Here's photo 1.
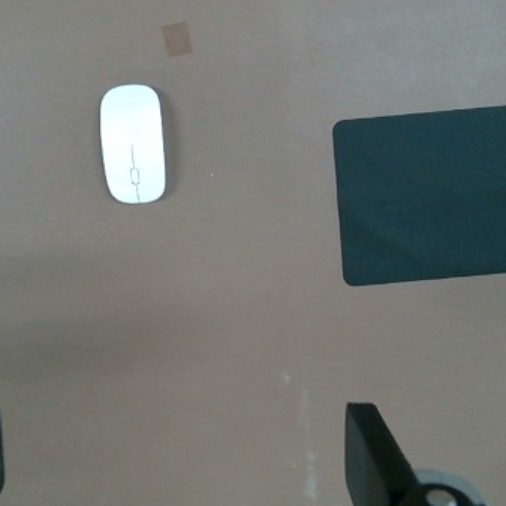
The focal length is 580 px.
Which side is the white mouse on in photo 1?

left

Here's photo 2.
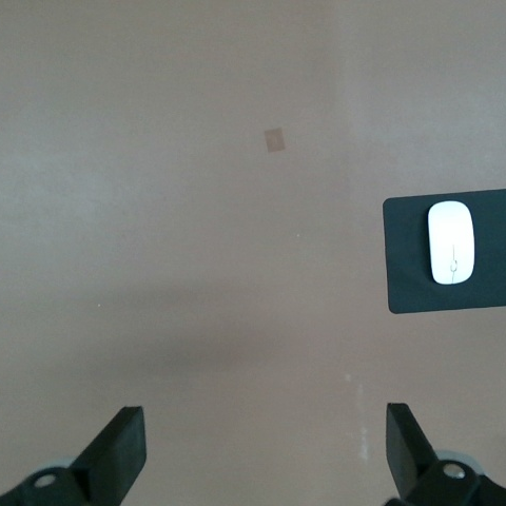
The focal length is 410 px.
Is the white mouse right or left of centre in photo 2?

right

